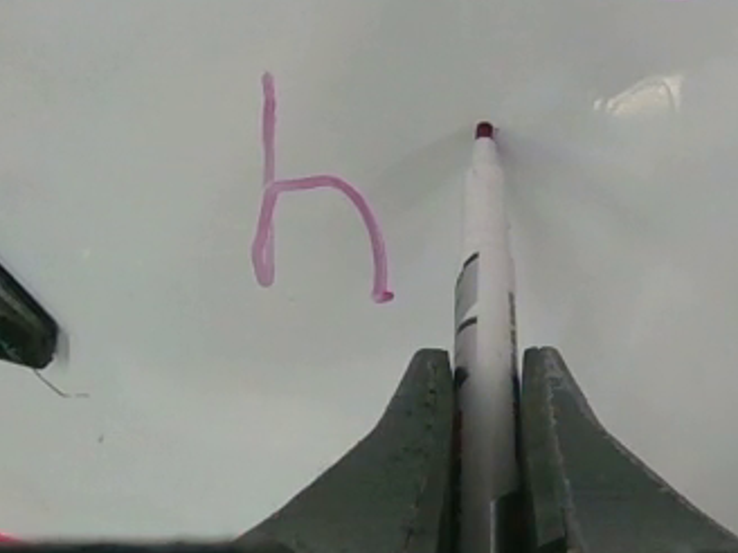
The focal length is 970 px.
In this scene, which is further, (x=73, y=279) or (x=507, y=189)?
(x=73, y=279)

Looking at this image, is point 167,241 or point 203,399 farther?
point 203,399

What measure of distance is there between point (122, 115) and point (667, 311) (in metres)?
0.12

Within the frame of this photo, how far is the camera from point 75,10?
0.647 feet

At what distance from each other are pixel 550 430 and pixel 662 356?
0.11 m

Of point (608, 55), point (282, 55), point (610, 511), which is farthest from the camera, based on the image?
point (282, 55)

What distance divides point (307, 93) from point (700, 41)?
76 mm

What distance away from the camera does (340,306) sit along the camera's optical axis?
22.4 centimetres

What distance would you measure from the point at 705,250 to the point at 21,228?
15.6 cm

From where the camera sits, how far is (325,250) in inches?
8.47

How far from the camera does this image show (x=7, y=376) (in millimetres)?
273

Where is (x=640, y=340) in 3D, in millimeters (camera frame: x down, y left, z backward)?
(14, -59, -204)

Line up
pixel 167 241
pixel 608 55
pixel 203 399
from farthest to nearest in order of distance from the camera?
pixel 203 399 > pixel 167 241 > pixel 608 55

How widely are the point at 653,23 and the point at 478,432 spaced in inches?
3.27

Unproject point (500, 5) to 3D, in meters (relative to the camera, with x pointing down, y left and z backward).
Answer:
(-0.048, -0.024, -0.170)

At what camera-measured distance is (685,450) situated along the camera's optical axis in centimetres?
21.8

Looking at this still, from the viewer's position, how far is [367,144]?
0.20m

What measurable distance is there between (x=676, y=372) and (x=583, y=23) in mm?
82

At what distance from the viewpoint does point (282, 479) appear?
0.27m

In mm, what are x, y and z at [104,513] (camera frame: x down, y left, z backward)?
(70, 76, -300)

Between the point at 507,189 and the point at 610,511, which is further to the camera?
the point at 507,189

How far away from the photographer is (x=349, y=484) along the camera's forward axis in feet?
0.31

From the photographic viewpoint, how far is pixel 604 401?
8.55 inches
